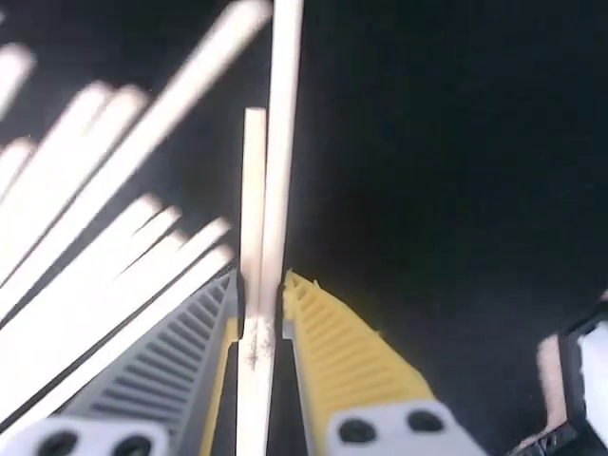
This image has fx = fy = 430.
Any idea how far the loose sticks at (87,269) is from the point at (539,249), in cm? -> about 14.2 centimeters
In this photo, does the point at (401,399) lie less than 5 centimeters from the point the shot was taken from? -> no
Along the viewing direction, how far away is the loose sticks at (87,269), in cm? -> about 13.7 centimeters
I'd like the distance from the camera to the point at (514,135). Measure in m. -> about 0.118 meters
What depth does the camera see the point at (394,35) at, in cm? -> about 10.6 centimeters
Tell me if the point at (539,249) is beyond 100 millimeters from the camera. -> yes
